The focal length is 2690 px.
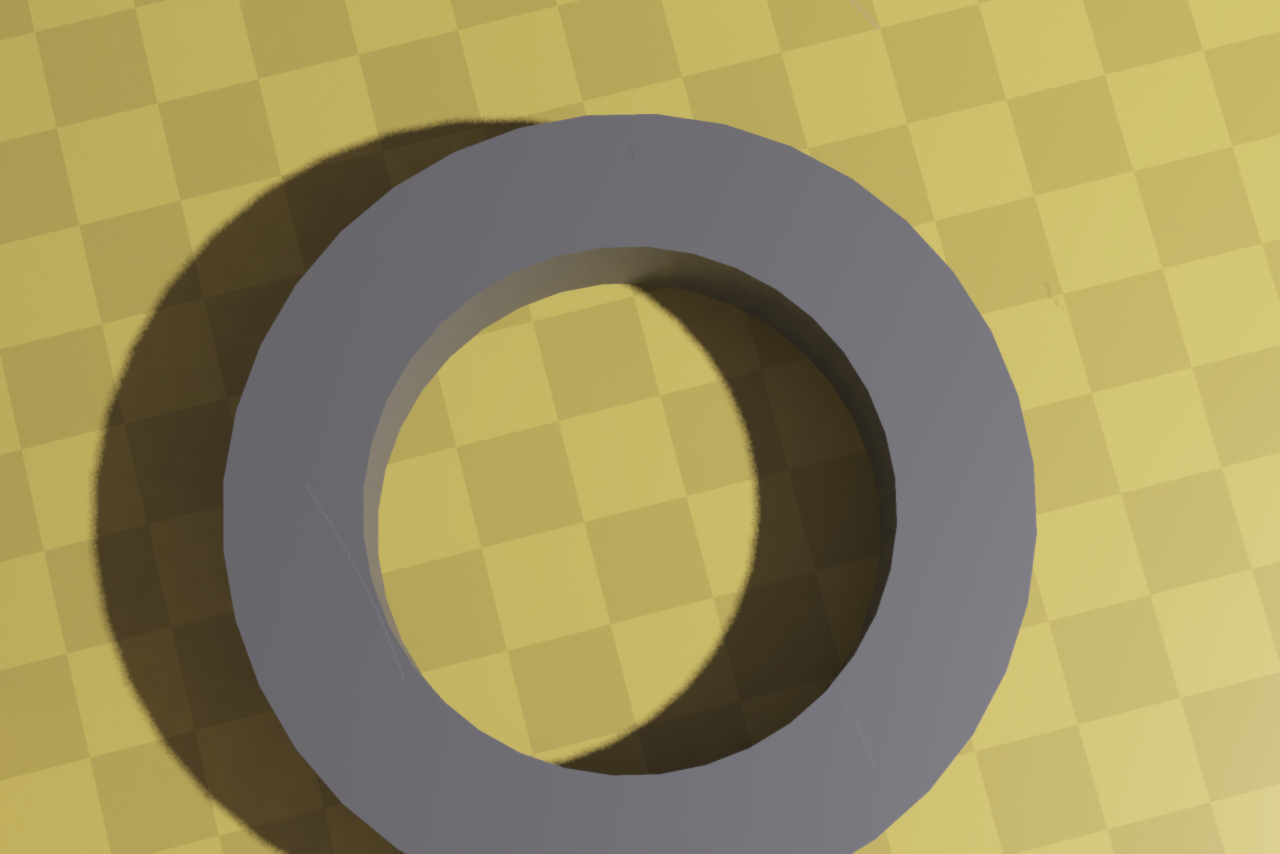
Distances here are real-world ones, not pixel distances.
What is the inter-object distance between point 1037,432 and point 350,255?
10.7 cm

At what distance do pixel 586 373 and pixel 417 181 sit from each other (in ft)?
0.136

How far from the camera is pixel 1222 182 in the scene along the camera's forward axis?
1.365ft

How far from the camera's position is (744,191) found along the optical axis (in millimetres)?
390

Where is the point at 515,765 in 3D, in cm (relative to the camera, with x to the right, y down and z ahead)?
(-1.7, 4.7, 37.6)

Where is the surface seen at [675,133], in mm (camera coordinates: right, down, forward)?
(5, -43, 392)

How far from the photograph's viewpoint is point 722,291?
406mm

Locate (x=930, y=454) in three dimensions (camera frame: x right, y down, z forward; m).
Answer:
(0.041, 0.004, 0.384)

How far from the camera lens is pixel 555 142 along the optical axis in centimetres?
39.1

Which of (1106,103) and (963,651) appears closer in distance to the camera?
(963,651)

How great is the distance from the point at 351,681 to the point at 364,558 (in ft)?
0.057

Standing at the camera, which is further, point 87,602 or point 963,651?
point 87,602

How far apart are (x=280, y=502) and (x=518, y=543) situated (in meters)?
0.041

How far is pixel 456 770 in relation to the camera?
376 mm

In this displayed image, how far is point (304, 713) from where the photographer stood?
37.7cm

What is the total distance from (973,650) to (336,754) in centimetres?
9.1

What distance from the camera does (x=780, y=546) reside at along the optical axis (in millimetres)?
406

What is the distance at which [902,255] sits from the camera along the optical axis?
0.389m

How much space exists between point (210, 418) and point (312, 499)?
0.034 meters

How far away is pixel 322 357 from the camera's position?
15.19 inches
